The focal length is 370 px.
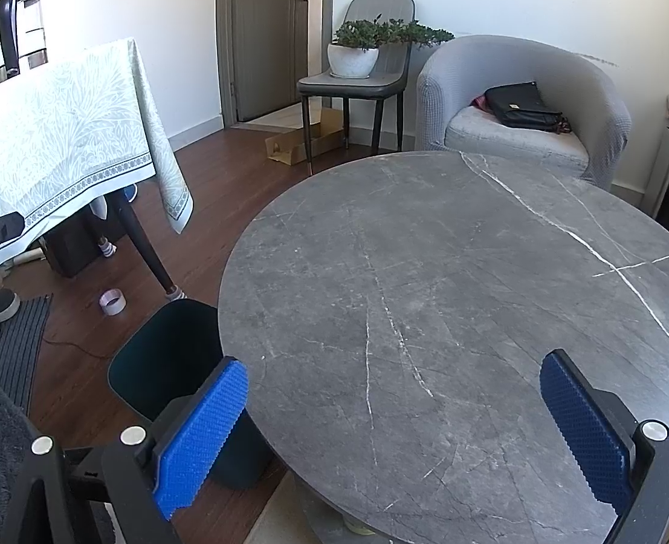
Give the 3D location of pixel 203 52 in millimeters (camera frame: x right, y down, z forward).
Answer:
(-882, -1344, 1953)

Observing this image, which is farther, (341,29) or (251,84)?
(251,84)

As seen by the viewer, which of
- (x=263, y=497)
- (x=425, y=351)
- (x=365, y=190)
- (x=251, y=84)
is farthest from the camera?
(x=251, y=84)

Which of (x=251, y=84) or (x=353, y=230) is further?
(x=251, y=84)

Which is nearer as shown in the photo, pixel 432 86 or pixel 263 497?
pixel 263 497

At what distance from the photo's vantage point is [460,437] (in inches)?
6.78

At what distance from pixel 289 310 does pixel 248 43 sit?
8.345 feet

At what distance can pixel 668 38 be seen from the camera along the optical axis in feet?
2.746

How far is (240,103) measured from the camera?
234.6cm

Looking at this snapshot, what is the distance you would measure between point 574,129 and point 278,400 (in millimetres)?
1353

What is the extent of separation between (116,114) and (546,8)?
161.9 cm

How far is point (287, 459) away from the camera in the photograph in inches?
6.70

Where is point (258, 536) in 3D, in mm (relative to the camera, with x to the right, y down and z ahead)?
(-155, 467, 530)

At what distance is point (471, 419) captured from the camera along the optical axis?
18.0 centimetres

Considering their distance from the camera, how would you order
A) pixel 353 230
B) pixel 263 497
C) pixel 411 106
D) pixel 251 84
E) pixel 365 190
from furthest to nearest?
pixel 251 84
pixel 411 106
pixel 263 497
pixel 365 190
pixel 353 230

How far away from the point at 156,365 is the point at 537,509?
63.5 centimetres

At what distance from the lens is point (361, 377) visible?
209 mm

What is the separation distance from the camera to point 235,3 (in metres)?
1.905

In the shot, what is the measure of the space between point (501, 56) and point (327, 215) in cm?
138.2

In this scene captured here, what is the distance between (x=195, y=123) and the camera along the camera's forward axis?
7.065 ft

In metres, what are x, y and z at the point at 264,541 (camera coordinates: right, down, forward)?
(-0.144, 0.474, 0.522)

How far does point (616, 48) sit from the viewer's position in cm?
101.5

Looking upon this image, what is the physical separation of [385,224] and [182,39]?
2199mm
